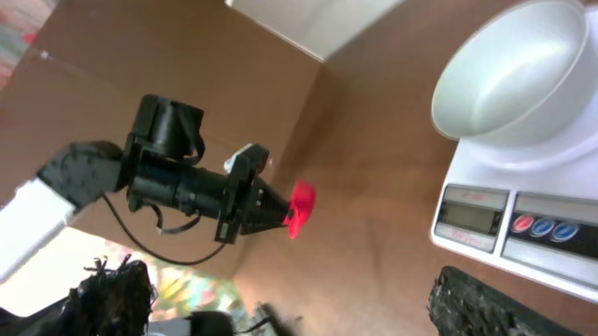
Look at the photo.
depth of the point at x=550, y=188 22.6 cm
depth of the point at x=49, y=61 81.6 cm
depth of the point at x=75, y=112 83.6 cm
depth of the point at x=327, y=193 60.3 cm
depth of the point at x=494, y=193 26.4 cm
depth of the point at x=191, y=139 35.5 cm
